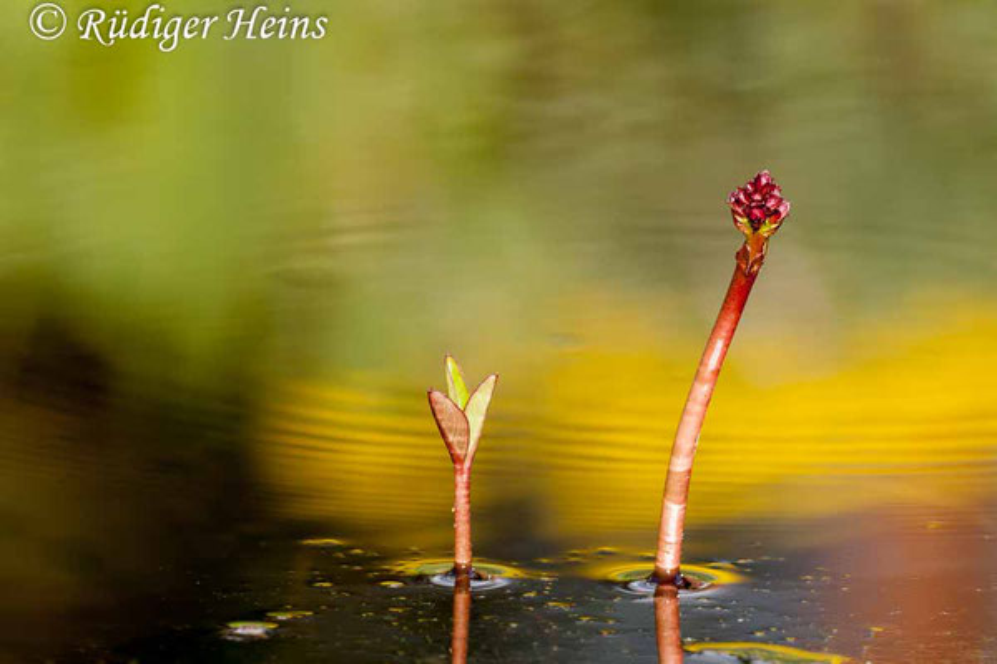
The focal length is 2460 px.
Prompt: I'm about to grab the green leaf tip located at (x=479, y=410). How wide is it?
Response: approx. 0.6 centimeters

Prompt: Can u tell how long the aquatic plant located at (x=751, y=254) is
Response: approx. 9.6 centimeters

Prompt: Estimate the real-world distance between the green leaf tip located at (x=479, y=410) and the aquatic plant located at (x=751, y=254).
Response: approx. 7.4 centimeters

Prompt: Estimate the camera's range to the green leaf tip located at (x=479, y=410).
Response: approx. 57.1 centimeters

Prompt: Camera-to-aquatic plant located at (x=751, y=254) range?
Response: approx. 55.0 centimeters

